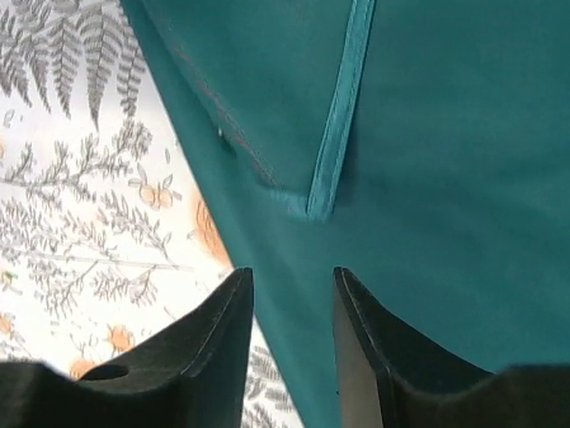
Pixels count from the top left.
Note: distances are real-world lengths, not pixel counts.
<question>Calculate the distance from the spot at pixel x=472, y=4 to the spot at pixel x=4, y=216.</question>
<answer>My estimate is 0.274 metres.</answer>
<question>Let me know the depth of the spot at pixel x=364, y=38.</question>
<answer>Somewhere near 0.176 metres.</answer>
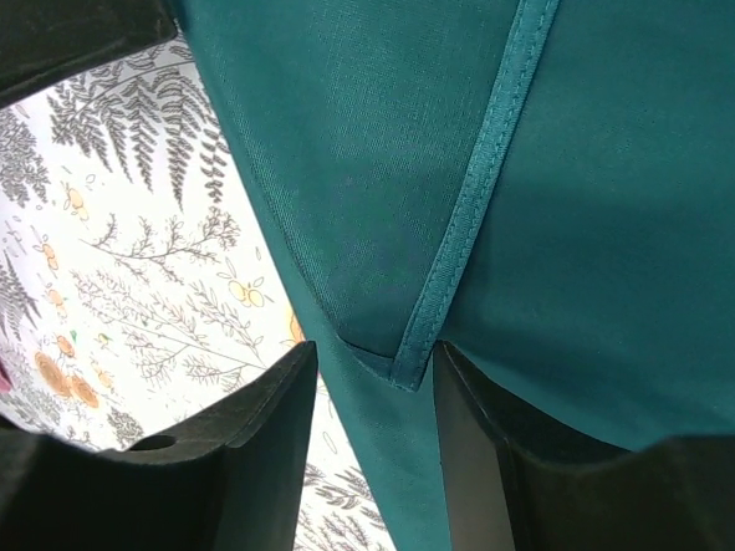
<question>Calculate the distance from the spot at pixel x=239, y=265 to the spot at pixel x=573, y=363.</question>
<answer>My estimate is 0.129 metres.</answer>
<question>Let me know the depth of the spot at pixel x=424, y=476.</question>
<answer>Somewhere near 0.186 metres.</answer>
